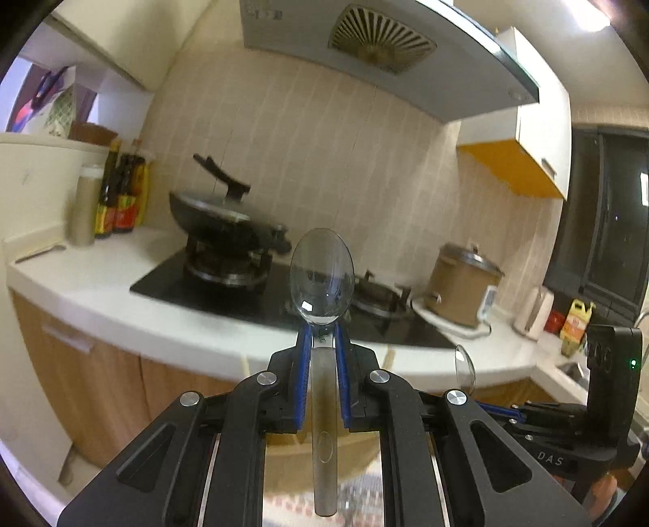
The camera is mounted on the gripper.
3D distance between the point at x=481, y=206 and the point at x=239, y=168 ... 43.3 inches.
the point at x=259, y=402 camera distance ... 2.6 inches.
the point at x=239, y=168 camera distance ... 30.7 inches.
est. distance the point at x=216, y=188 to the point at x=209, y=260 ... 14.2 inches.
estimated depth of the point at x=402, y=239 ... 39.0 inches.
